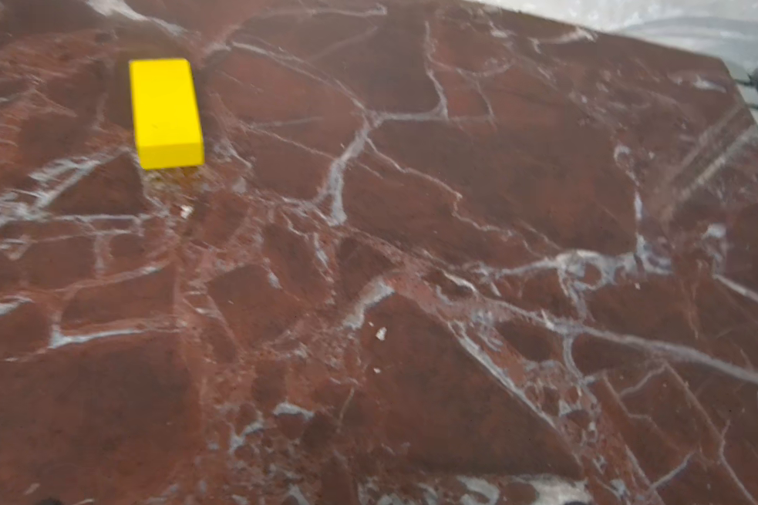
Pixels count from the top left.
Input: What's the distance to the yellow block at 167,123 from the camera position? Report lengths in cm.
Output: The yellow block at 167,123 sits about 25.3 centimetres away.
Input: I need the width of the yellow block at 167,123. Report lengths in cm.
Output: Just about 3.1 centimetres.
